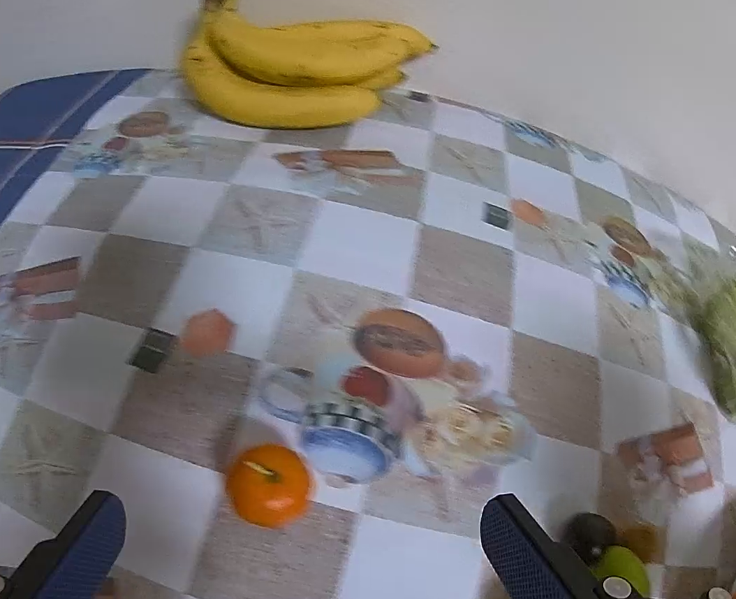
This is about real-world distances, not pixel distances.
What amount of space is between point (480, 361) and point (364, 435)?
3.16 inches

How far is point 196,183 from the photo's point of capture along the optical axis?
28.7 cm

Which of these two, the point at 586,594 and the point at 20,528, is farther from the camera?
the point at 20,528

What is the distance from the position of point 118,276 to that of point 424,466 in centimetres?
21.2

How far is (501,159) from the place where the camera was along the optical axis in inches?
13.78

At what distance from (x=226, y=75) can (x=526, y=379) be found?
32.2 centimetres

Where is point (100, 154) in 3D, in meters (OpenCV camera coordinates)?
(-0.220, -0.135, 0.303)

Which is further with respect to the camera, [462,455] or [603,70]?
[603,70]

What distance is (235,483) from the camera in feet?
0.519

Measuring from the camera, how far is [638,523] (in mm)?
194

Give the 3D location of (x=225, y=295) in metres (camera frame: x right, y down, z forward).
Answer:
(-0.081, -0.004, 0.237)

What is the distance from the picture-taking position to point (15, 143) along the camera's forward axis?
318 mm

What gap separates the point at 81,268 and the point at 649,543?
1.253 feet

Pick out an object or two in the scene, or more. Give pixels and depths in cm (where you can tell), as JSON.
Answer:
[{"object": "loose mandarin", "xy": [269, 485], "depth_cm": 15.8}, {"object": "green fruit", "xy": [621, 569]}, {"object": "tabletop", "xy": [362, 240], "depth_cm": 27.2}, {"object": "dark fruit", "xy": [593, 530], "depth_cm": 17.1}]

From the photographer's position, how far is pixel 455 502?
191 millimetres

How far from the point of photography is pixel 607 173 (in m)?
0.372

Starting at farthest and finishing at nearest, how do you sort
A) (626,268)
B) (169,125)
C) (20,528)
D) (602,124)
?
1. (602,124)
2. (169,125)
3. (626,268)
4. (20,528)

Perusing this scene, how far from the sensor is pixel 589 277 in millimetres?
288
